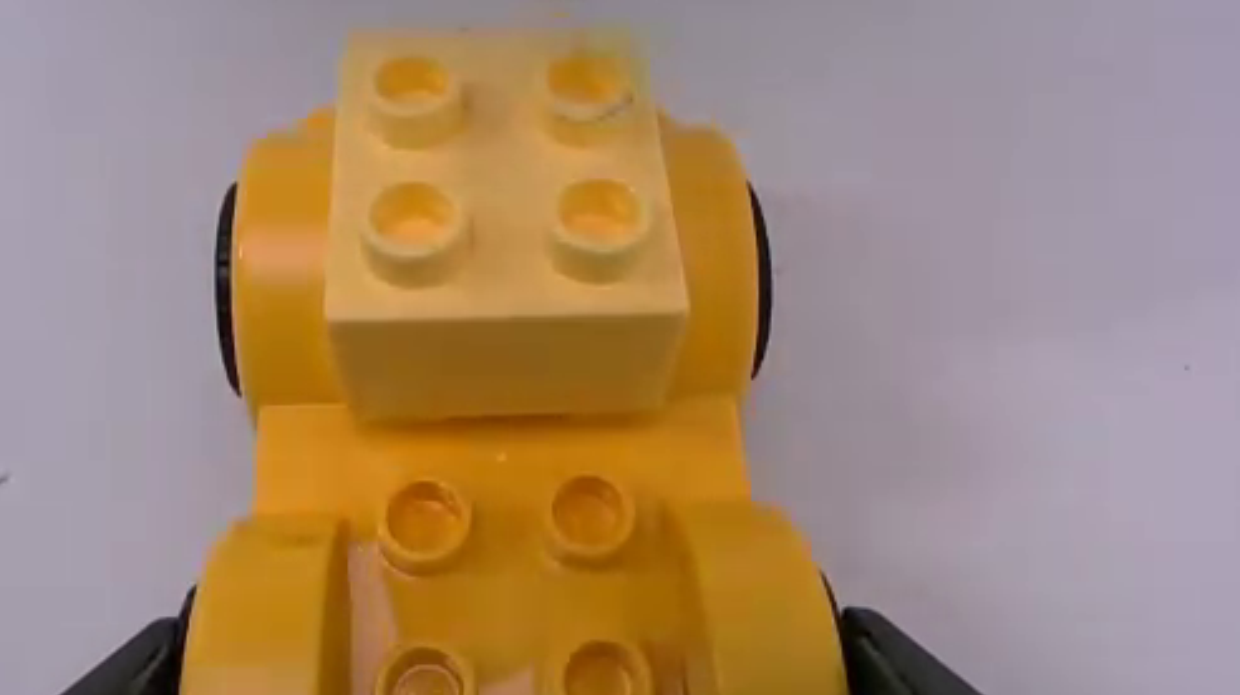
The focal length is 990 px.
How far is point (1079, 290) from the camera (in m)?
0.139
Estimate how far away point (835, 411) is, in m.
0.128
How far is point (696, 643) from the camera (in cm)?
8.5
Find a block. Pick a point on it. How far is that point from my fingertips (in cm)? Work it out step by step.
Where the fingertips would meet: pixel (519, 673), depth: about 9.5 cm
Block: pixel (500, 242), depth: about 8.8 cm
Ahead = object depth - fingertip depth = 8.8 - 9.5 = -0.7 cm
Right of the fingertips: about -0.2 cm
Down from the fingertips: about -4.1 cm
Total distance = sqrt(ahead^2 + right^2 + down^2) = sqrt((-0.7)^2 + (-0.2)^2 + (-4.1)^2) = 4.2 cm
